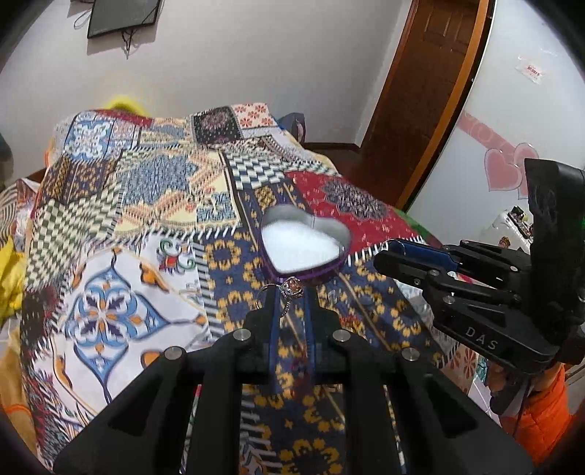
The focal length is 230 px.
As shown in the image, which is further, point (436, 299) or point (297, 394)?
point (297, 394)

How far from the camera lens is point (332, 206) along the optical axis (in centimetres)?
32.2

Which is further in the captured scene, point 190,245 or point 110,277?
point 190,245

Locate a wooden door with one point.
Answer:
(431, 91)

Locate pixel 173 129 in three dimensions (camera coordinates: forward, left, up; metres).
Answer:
(0.573, 0.373, 0.332)

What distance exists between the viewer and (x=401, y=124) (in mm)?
1624

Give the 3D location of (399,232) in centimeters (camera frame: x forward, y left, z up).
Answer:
(31.0, -15.8, 0.5)

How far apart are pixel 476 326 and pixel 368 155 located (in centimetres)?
224.4

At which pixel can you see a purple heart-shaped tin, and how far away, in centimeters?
(305,249), 23.7 centimeters

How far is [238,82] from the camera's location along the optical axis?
1157mm

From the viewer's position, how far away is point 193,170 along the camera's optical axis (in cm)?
31.3

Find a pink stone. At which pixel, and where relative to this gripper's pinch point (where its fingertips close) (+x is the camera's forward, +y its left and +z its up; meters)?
(293, 286), offset (-0.007, 0.000, 0.006)

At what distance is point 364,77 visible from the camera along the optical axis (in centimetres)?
156.0

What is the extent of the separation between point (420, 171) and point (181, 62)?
1.479 meters

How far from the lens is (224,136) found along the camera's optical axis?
1.991 feet

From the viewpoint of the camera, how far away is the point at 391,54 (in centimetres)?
140.1

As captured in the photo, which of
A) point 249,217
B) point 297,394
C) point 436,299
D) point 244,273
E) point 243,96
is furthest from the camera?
point 243,96

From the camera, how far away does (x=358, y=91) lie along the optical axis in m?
1.659

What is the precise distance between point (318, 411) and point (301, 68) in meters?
1.750

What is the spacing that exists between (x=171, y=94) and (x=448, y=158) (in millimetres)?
1583
